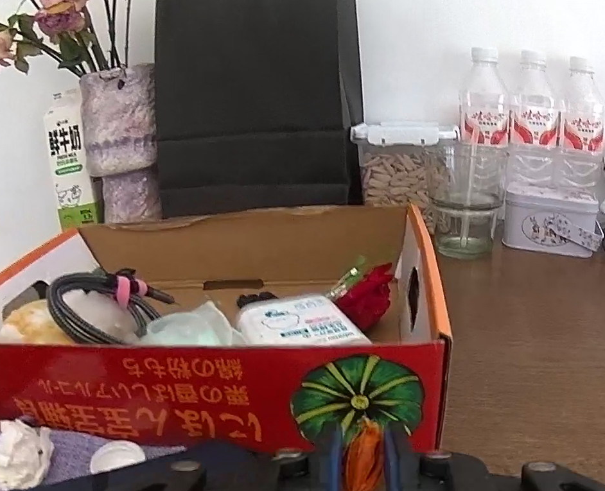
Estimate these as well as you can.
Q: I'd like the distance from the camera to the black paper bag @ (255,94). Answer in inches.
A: Approx. 21.5 in
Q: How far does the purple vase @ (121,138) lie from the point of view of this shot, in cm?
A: Approx. 60.7 cm
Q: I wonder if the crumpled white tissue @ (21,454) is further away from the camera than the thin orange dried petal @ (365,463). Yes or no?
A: Yes
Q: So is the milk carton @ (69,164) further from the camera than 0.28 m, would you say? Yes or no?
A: Yes
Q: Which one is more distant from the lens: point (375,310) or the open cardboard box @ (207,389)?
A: Point (375,310)
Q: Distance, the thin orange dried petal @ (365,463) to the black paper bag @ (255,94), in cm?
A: Approx. 49.8 cm
